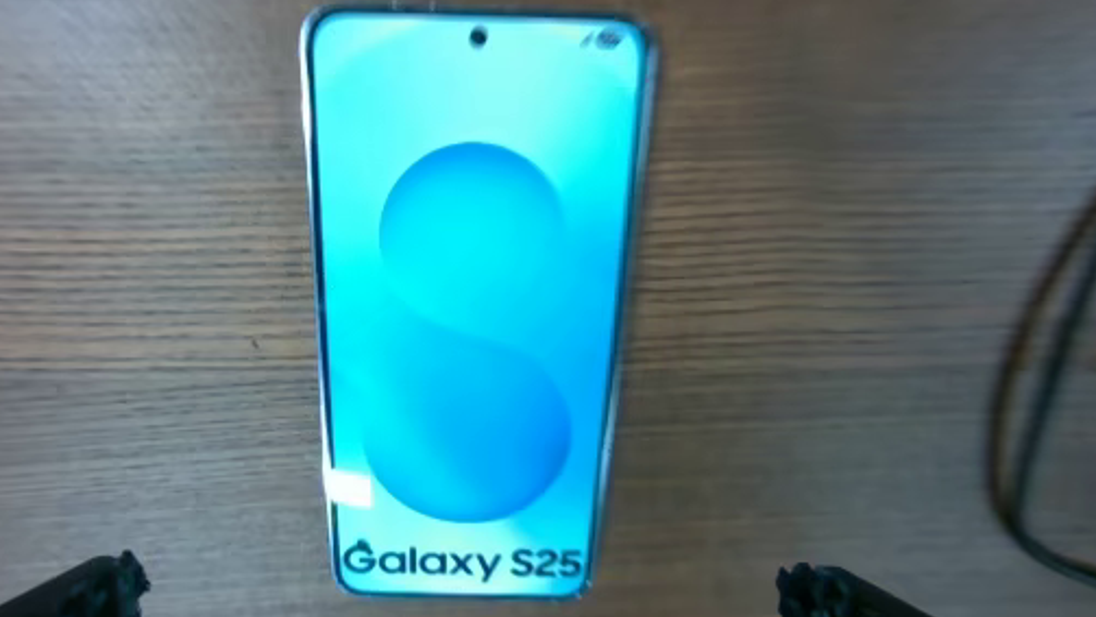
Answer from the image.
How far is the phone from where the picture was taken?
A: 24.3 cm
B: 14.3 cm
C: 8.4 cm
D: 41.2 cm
B

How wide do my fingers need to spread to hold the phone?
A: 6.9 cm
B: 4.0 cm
A

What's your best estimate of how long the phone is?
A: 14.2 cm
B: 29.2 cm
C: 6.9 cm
A

